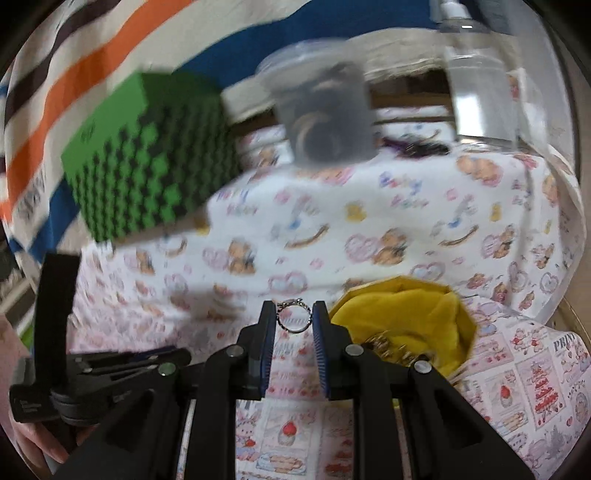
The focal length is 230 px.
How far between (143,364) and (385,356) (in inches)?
7.38

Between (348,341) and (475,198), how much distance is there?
0.15 meters

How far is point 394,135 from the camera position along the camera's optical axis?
0.21 meters

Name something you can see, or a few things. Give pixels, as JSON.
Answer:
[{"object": "striped cloth", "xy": [74, 74]}, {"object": "clear bottle", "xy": [480, 92]}, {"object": "larger twisted silver ring", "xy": [293, 320]}, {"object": "clear plastic tub", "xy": [325, 118]}]

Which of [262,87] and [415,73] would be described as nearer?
[415,73]

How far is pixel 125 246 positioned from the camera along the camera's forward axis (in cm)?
22.0

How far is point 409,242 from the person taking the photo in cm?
17.0

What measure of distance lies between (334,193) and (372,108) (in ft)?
0.51

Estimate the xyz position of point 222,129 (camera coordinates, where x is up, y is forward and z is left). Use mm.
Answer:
(136, 222, 81)

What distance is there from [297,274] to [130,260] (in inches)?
8.30

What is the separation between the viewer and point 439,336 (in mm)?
144

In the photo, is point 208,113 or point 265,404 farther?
point 208,113

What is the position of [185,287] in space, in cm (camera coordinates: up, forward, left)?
(-4.4, 23.3, 12.3)

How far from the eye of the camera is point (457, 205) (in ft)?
0.46

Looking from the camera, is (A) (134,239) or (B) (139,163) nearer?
(B) (139,163)

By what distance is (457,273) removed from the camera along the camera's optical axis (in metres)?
0.17

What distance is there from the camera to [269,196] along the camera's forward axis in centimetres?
17.0

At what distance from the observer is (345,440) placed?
0.364ft
